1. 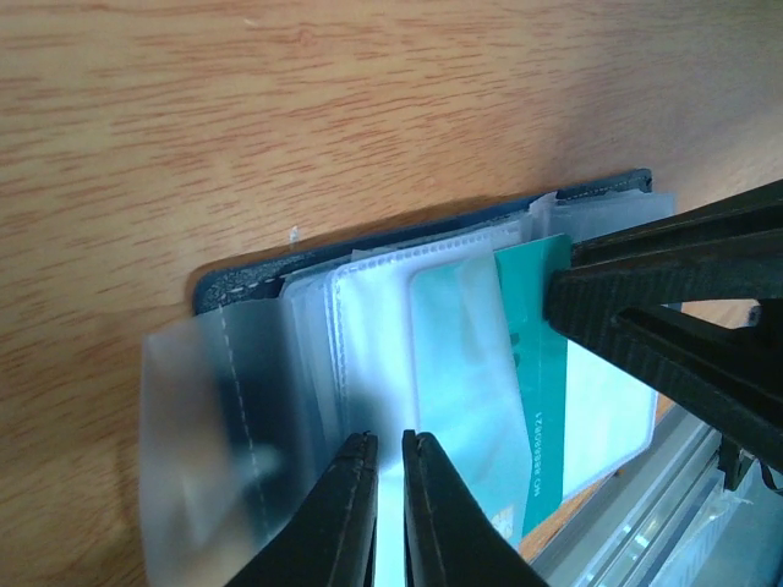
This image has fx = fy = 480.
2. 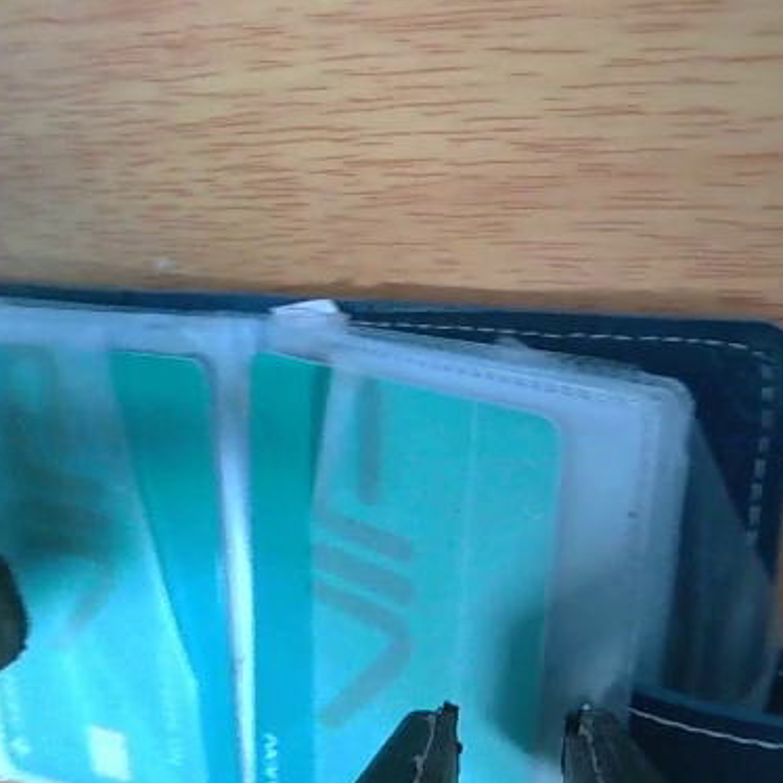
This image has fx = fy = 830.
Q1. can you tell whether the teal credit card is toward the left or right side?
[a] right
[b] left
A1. [b]

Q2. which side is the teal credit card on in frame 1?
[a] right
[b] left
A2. [a]

